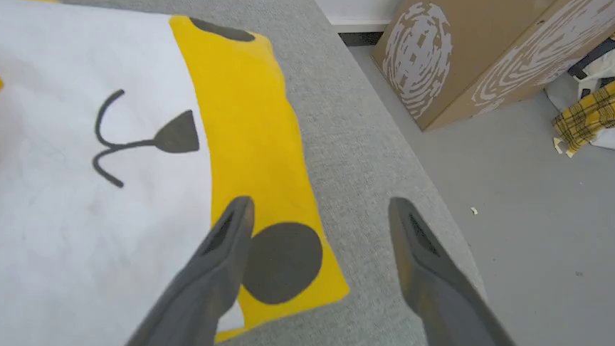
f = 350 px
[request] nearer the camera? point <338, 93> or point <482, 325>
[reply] point <482, 325>
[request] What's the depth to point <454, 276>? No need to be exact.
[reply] 72 millimetres
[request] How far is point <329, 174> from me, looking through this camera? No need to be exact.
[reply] 204 millimetres
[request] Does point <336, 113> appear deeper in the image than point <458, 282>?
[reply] yes
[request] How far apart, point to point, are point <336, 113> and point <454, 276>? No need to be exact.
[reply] 169 millimetres
